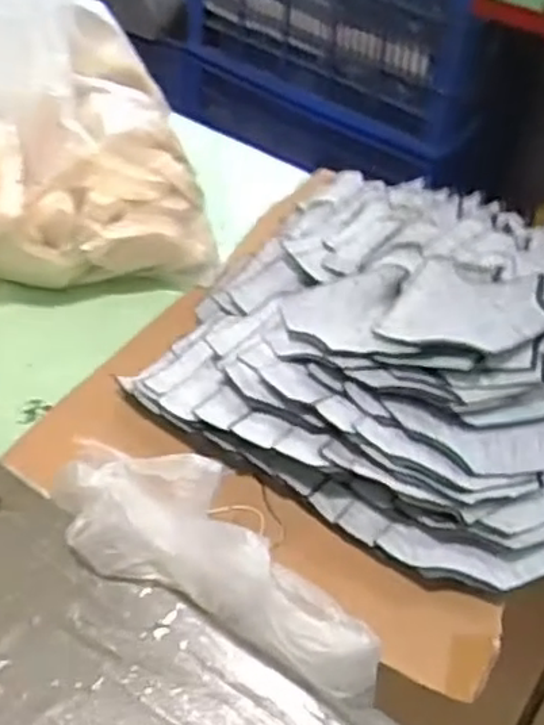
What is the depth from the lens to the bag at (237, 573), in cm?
51.1
